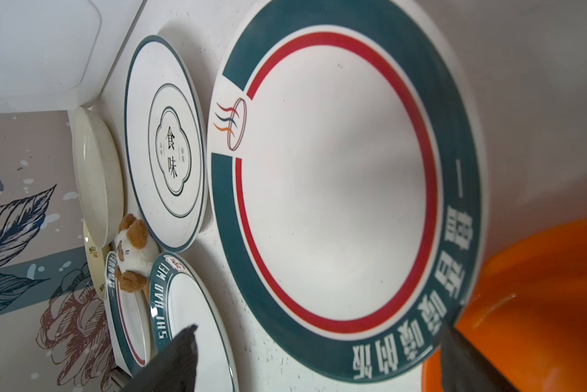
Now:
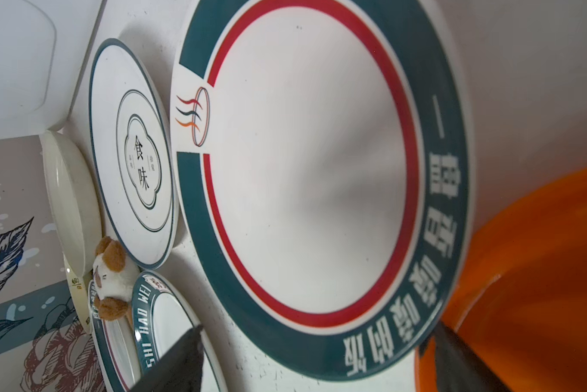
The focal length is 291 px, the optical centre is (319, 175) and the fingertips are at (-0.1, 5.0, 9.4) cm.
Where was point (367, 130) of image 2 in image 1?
[393, 163]
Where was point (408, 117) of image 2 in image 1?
[431, 165]
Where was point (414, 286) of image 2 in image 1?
[421, 314]
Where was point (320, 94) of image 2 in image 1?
[351, 123]
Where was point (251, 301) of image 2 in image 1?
[268, 295]
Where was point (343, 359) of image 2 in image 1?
[351, 364]
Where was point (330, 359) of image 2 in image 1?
[337, 361]
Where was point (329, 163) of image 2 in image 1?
[353, 186]
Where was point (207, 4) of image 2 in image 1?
[254, 28]
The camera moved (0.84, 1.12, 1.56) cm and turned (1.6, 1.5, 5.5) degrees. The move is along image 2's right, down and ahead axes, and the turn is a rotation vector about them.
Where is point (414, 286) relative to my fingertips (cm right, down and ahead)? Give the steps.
In image 1: (421, 314)
Lens distortion: small, but non-square pixels can throw off triangulation
Depth ~ 9.5 cm
Right of the camera ~ 3.1 cm
Down from the camera ~ 3.4 cm
From the fingertips = (right, down, depth) - fingertips = (3.1, 3.4, 9.5) - (-0.1, 5.0, 9.4) = (3.2, -1.6, 0.1) cm
If I closed now, would that point be between the fingertips? maybe
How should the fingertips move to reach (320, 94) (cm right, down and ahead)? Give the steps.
In image 1: (351, 123)
Lens distortion: small
Without the rotation = (351, 123) rotated by (-1.6, -1.5, -5.5) degrees = (338, 129)
Shift in y = 129 - 94 = 35 px
Pixels from centre = 129 - 175 = -46 px
Depth = (focal length * move down - pixels from centre * move ahead) / shift = (291 * 1.12 - (-46) * 1.56) / 35 = (325.92 - (-71.76)) / 35 = 397.68 / 35 = 11.4 cm
Right of the camera ~ 0.0 cm
Down from the camera ~ -3.0 cm
From the fingertips = (right, down, depth) - fingertips = (0.0, -3.0, 11.4) - (-0.1, 5.0, 9.4) = (0.1, -8.0, 2.0) cm
If I closed now, would that point be between the fingertips? no
